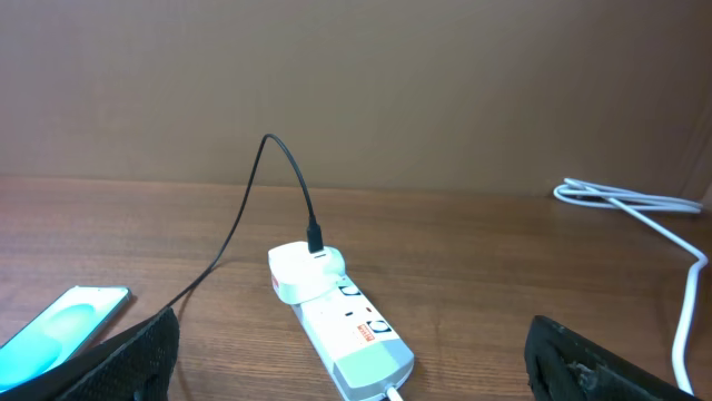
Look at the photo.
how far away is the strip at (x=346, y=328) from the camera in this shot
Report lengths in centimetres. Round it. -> Around 31 cm.
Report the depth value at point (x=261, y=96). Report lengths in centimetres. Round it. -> Somewhere near 60 cm.
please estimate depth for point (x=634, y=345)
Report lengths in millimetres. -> Close to 330 mm.
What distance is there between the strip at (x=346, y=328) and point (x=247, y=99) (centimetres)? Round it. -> Looks like 43 cm.
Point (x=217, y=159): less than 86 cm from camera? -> yes
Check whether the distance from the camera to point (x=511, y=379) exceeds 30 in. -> no
